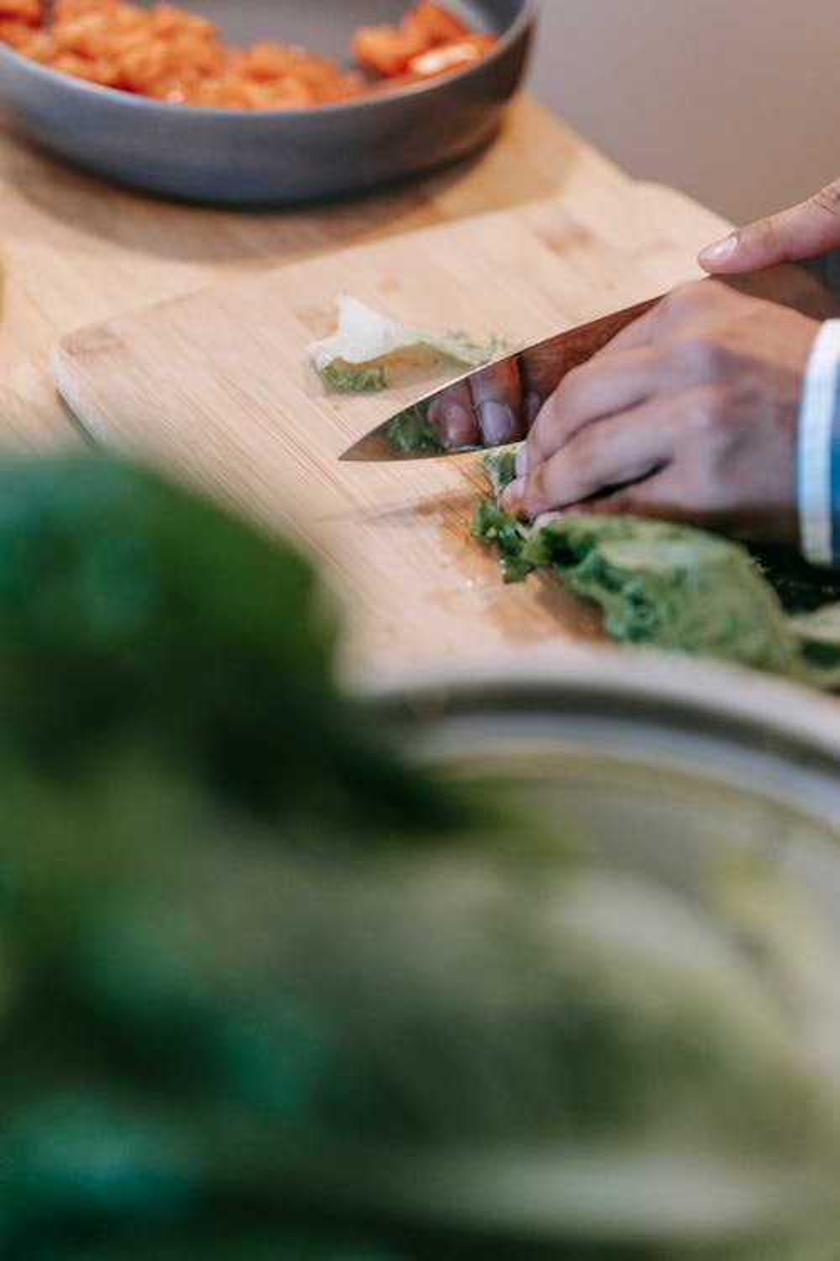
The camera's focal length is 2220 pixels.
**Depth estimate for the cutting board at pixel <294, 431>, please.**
885 mm

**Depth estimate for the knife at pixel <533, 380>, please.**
861 mm

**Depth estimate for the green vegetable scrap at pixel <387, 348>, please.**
911 mm

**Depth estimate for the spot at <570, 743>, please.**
571 mm

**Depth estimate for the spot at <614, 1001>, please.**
497 mm

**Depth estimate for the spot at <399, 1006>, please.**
489 mm

